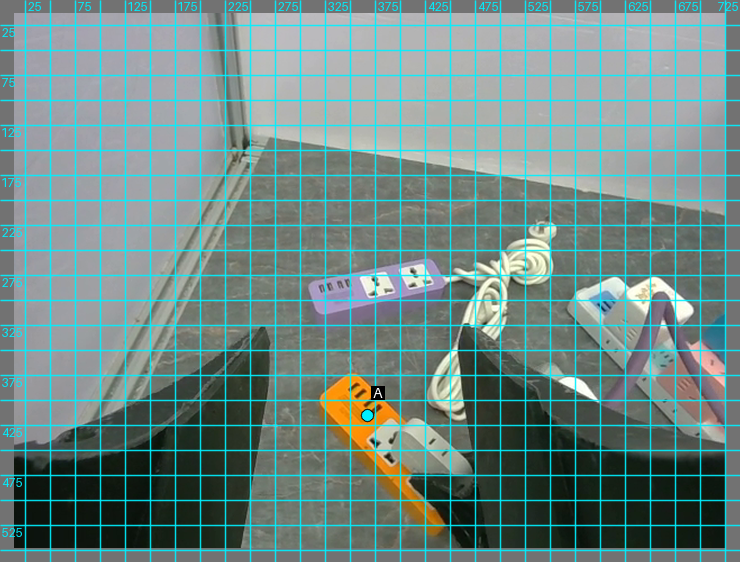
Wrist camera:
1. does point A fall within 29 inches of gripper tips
Yes.
